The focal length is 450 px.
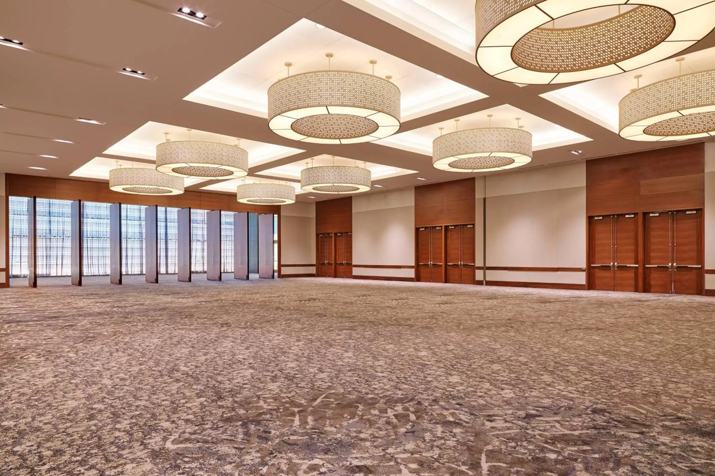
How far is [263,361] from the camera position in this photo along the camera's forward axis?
448cm

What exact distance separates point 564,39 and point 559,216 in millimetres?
11020

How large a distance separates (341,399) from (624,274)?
1361 centimetres

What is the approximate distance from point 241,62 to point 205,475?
308 inches

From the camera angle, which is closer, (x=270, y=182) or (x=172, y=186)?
(x=172, y=186)

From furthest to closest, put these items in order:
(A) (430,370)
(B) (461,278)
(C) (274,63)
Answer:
(B) (461,278) > (C) (274,63) > (A) (430,370)

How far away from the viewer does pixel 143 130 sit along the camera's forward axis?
12.6 m

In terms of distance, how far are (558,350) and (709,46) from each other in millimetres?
5620

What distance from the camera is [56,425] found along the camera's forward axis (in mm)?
2842

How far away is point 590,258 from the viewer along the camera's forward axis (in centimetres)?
1478

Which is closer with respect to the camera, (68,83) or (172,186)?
(68,83)

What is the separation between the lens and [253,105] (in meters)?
10.3

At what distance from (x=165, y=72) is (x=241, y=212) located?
50.1 feet

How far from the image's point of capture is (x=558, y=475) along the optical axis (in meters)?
2.18

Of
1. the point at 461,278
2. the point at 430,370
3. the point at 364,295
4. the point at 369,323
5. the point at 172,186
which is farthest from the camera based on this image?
the point at 461,278

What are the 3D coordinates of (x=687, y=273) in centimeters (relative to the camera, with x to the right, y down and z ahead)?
(937, 101, 1288)

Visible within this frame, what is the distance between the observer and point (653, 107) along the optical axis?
26.0 feet

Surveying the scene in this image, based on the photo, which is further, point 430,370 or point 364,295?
point 364,295

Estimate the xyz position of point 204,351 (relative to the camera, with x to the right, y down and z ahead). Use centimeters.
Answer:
(-167, 124, 494)

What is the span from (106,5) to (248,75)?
3.50m

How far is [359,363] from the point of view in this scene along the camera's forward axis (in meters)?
4.41

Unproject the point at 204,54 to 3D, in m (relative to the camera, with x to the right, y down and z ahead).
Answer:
(-2.42, -2.91, 7.18)

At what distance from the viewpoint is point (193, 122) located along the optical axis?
1084 centimetres
